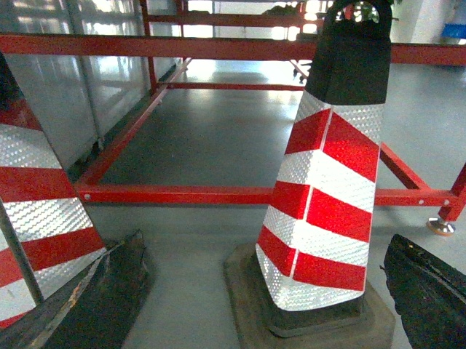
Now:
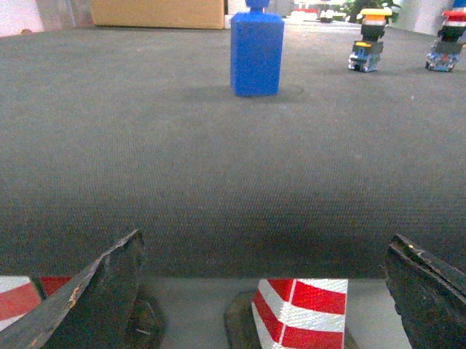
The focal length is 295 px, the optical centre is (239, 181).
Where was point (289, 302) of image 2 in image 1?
[304, 218]
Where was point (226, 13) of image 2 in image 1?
out of view
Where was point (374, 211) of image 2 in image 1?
out of view
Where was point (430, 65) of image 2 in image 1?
out of view
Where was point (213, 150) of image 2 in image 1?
out of view
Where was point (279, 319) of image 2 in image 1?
[291, 245]
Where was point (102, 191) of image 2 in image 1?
out of view
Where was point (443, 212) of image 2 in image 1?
out of view
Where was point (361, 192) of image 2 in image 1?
out of view
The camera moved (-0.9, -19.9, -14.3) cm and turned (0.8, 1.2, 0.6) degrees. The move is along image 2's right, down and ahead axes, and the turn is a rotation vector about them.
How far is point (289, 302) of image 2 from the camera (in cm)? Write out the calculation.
Same point in image 1: (304, 218)
Lens distortion: small
With the camera's turn undone = (304, 218) rotated by (-0.8, -1.2, -0.6) degrees = (298, 221)
Disparity in y = 221 − 302 = -81 px
Pixels from centre = 221 − 181 = 40 px
Depth = (focal length × move down − pixels from centre × move ahead) / disparity = (295 × (-19.9) − 40 × (-14.3)) / (-81) = (-5870.5 − (-572)) / (-81) = -5298.5 / (-81) = 65.4 cm
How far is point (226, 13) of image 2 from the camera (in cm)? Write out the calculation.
Same point in image 1: out of view, so can't triangulate
Estimated depth ≈ 106.6 cm
